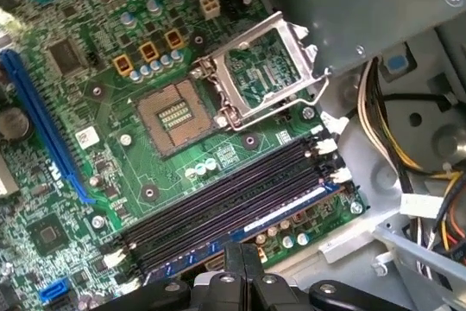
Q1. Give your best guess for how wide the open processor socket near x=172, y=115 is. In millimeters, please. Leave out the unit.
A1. 40

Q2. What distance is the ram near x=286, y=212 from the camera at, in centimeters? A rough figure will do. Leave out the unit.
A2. 20

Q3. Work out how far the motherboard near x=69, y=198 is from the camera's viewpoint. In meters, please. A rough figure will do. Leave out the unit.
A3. 0.22

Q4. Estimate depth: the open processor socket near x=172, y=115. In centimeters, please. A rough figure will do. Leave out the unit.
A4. 22

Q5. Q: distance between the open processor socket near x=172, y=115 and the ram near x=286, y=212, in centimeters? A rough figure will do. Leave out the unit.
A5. 10

